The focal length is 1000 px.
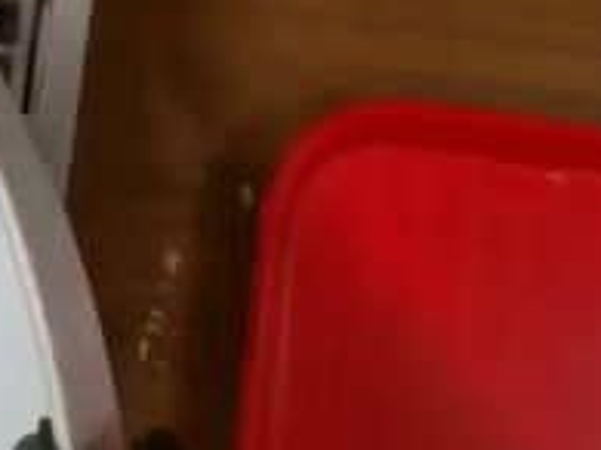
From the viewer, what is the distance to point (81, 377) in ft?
0.298

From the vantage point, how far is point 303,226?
0.353 m

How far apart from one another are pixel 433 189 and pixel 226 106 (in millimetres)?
78

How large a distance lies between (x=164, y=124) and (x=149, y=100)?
0.010 metres

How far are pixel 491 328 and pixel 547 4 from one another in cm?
12.1

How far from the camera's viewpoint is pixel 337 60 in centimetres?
36.3

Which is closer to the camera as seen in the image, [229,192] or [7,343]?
[7,343]

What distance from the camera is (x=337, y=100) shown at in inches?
14.23

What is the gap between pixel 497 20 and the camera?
381mm

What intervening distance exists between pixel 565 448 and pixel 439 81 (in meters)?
0.133

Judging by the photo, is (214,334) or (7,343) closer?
(7,343)

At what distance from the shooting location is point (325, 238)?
35.5cm

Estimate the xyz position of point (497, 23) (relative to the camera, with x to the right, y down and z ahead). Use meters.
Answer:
(0.070, -0.074, 0.381)

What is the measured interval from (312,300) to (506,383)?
2.90 inches

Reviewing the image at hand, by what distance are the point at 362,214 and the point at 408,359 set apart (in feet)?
0.169

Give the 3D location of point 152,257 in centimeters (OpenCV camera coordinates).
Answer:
(-5.1, 1.1, 33.9)

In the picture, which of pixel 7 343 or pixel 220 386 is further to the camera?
pixel 220 386

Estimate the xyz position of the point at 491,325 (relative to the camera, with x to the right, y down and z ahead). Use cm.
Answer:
(6.4, 3.4, 37.0)

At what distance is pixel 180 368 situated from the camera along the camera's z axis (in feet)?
1.115

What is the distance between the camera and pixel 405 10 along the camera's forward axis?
1.218 feet

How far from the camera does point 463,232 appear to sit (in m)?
0.369
